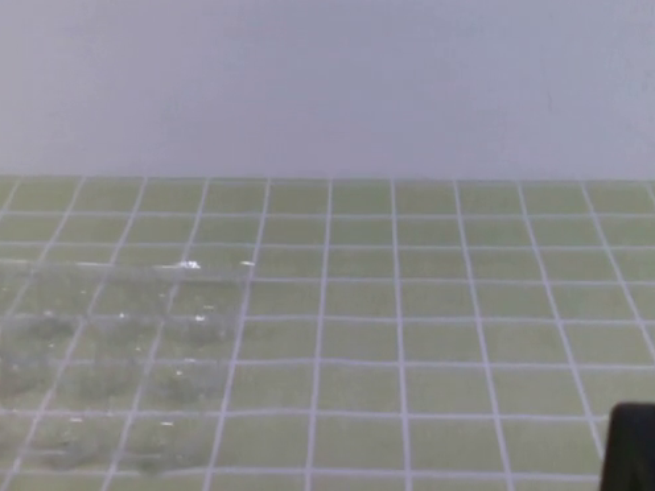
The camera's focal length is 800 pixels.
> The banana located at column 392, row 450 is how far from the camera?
banana not found
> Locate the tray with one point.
column 86, row 359
